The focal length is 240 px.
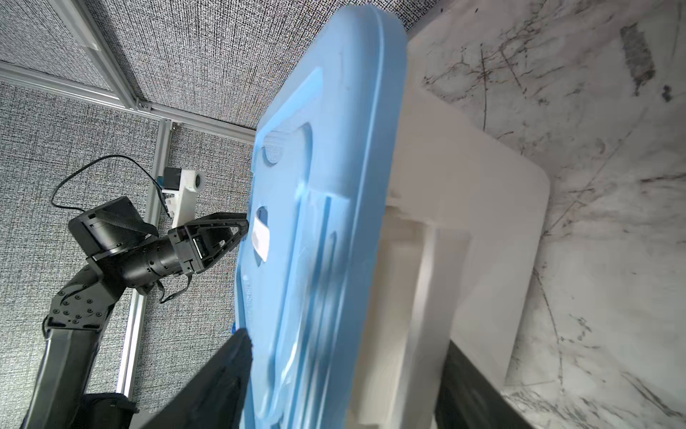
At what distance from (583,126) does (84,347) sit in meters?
0.597

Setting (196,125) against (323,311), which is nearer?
(323,311)

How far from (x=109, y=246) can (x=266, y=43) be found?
0.413m

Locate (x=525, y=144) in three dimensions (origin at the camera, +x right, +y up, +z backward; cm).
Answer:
(16.0, 4.8, -19.9)

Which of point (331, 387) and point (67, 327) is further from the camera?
point (67, 327)

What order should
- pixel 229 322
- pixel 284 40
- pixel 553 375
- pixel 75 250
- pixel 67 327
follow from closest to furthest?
pixel 553 375
pixel 67 327
pixel 284 40
pixel 75 250
pixel 229 322

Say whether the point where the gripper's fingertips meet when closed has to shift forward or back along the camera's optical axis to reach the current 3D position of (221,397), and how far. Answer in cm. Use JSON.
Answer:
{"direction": "back", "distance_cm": 3.0}

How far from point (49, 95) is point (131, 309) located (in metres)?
0.599

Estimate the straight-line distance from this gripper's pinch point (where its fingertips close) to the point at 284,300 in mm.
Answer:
36

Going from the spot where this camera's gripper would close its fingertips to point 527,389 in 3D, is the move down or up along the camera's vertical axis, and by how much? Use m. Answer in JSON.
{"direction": "down", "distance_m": 0.079}

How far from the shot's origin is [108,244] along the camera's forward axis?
0.325 metres

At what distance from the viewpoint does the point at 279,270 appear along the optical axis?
13.4cm

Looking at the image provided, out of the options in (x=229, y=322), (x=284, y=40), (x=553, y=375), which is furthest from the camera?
(x=229, y=322)

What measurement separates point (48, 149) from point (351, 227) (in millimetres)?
976

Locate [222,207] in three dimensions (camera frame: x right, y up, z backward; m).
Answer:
(-0.389, -0.005, -0.847)

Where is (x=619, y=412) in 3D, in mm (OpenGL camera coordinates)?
(169, -114, -142)

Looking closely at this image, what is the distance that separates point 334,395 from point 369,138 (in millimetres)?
77

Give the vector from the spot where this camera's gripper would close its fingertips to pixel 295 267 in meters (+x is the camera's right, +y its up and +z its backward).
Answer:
(-0.016, 0.024, -0.016)

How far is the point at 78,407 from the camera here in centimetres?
38.2

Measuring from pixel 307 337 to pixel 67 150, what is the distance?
0.950 meters

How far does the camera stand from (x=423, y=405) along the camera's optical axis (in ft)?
0.248

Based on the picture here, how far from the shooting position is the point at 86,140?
68.5 cm

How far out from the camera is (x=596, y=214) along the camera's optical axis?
15.8 cm

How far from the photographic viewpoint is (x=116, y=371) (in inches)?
27.37

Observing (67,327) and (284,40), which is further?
(284,40)

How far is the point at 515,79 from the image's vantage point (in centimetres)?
21.4

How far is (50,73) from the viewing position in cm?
62.3
